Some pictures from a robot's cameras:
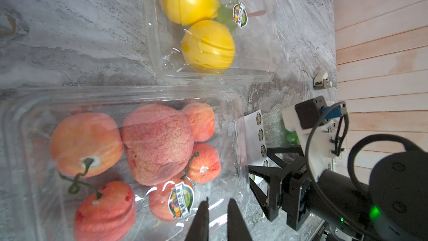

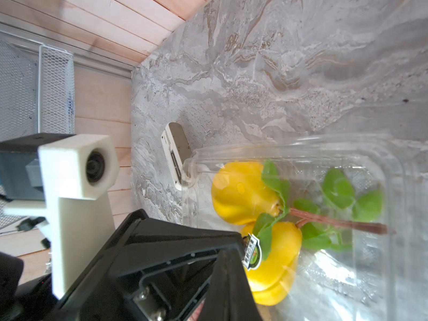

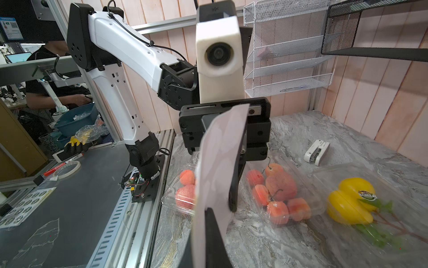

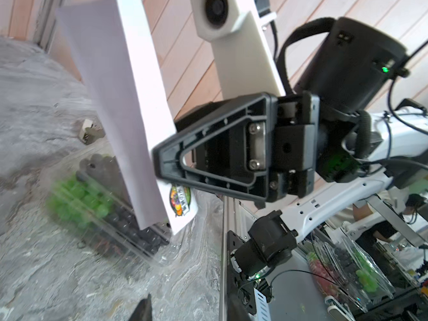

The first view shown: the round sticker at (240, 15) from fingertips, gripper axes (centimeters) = right by 2.3, up by 9.5 and forward by 13.2
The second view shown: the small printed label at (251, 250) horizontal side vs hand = right
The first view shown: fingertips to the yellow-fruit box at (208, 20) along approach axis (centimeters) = 14.0
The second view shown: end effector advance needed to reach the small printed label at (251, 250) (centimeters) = 1.6
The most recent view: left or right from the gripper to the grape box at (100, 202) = left
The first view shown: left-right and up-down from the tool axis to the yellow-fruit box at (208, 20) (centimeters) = left by 1.1 and up by 9.1
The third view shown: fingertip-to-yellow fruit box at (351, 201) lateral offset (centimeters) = right by 27.9
